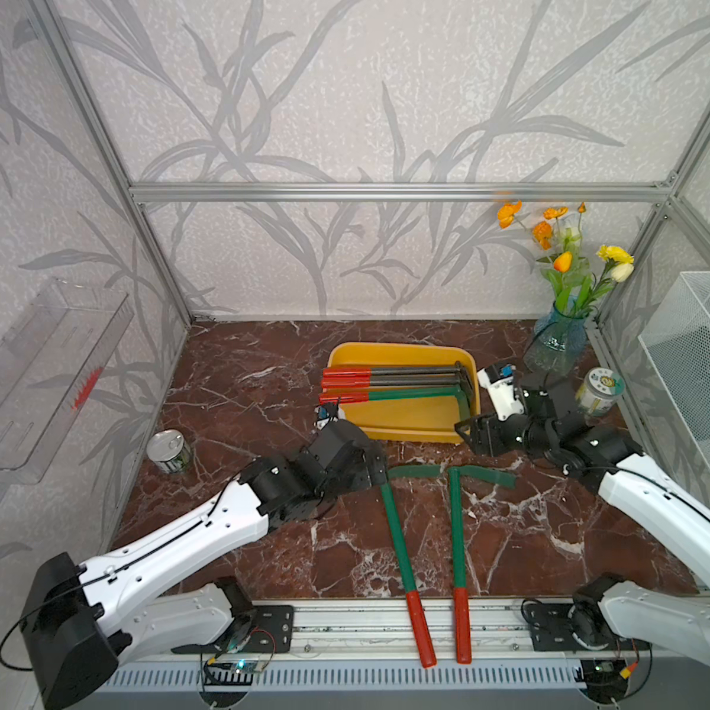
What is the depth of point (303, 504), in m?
0.538
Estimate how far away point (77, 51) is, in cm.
77.1
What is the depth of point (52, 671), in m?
0.391
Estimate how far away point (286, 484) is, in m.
0.530
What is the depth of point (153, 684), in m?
0.706
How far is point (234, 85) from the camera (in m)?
0.823
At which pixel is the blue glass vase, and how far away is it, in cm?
(557, 343), 101.9 cm
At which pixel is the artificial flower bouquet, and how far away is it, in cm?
(576, 285), 96.6 cm
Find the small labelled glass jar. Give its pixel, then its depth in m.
(597, 392), 0.976 m
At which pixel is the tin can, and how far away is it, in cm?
(167, 448), 91.9 cm
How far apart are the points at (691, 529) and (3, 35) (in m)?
1.148
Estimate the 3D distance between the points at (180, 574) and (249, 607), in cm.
25.7
